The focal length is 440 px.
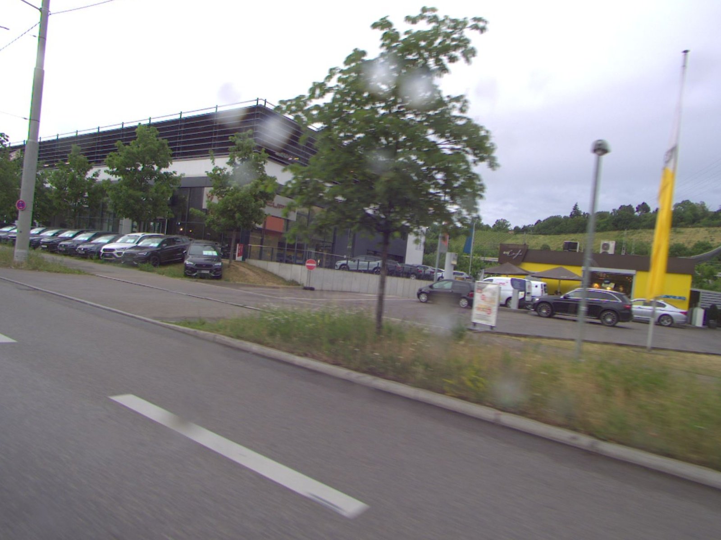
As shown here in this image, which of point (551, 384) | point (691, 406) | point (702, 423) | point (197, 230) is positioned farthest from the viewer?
point (197, 230)

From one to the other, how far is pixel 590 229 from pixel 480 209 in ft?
6.73

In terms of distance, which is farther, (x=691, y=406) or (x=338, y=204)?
(x=338, y=204)

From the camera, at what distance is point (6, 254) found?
64.6 feet

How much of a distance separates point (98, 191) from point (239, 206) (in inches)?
752

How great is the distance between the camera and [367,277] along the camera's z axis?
30320 mm

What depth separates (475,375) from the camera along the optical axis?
660 cm

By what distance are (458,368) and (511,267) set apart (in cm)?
2606

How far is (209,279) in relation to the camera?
2207 centimetres

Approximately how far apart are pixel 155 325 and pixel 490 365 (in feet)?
23.3

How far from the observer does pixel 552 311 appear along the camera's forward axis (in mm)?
22080

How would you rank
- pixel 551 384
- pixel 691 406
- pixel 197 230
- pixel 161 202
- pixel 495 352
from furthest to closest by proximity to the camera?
1. pixel 197 230
2. pixel 161 202
3. pixel 495 352
4. pixel 551 384
5. pixel 691 406

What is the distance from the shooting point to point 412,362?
7171 millimetres

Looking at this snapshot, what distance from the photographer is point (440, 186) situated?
846cm

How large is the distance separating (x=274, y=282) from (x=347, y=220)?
54.0 ft

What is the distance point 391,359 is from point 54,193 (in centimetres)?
3916

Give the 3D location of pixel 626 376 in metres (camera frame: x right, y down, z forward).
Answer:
(3.74, 1.45, 6.22)

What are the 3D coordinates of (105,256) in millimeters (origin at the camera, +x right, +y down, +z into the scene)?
(-14492, -755, 25311)

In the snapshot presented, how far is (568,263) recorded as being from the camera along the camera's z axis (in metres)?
32.0

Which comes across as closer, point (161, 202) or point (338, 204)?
point (338, 204)

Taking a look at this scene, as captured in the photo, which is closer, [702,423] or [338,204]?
[702,423]

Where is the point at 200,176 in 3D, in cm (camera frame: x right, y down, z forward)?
(-1438, -812, 4031)

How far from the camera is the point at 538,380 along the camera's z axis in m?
6.48
